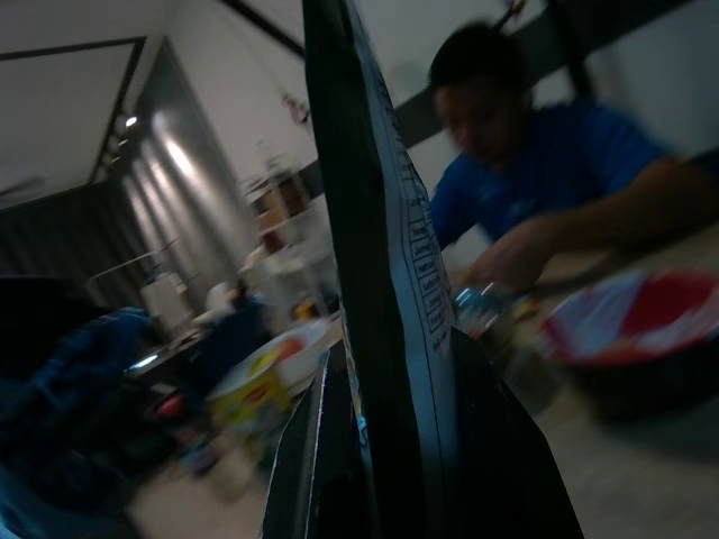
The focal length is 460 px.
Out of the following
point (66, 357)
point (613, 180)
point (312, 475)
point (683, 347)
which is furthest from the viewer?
point (613, 180)

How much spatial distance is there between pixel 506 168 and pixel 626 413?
0.631 m

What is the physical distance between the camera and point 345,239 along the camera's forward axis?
6.4 centimetres

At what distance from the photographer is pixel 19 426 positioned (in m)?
0.169

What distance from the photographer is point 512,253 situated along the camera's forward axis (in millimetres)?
589

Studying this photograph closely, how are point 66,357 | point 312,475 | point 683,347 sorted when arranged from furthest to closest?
1. point 683,347
2. point 66,357
3. point 312,475

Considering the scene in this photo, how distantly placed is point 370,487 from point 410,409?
13 mm

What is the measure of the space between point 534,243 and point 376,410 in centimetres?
56.6

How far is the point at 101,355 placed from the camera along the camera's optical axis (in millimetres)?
161

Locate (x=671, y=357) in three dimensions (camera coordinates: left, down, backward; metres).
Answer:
(-0.189, 0.058, -0.274)

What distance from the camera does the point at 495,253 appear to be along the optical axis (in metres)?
0.606

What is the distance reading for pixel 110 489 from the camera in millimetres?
186

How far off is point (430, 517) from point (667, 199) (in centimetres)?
64.5

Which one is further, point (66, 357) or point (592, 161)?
point (592, 161)

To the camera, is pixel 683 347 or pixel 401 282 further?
pixel 683 347

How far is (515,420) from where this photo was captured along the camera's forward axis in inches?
2.71

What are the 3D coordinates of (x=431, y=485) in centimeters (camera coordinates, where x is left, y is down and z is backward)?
(-1.0, 3.2, -6.4)

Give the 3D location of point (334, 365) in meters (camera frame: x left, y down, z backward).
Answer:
(0.005, 0.019, -0.084)

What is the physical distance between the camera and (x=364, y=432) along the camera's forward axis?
64 mm

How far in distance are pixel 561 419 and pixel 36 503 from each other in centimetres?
33.8

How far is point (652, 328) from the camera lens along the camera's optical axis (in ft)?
1.113

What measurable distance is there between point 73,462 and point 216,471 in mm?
418

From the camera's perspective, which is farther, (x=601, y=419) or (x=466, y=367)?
(x=601, y=419)
